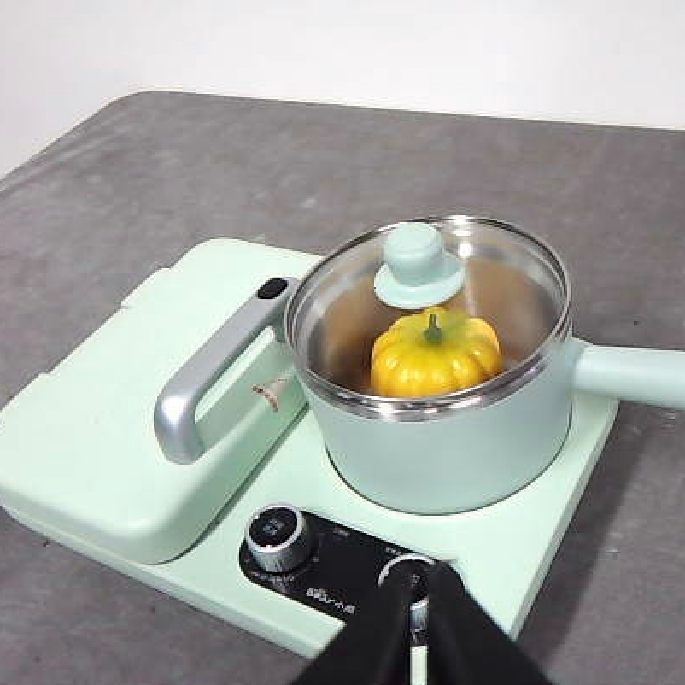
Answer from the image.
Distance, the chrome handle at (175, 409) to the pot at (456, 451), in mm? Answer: About 162 millimetres
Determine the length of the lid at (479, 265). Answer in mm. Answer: About 154 millimetres
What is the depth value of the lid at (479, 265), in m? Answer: About 0.460 metres
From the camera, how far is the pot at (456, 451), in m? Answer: About 0.396 metres
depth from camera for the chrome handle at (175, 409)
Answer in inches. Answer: About 17.0 inches
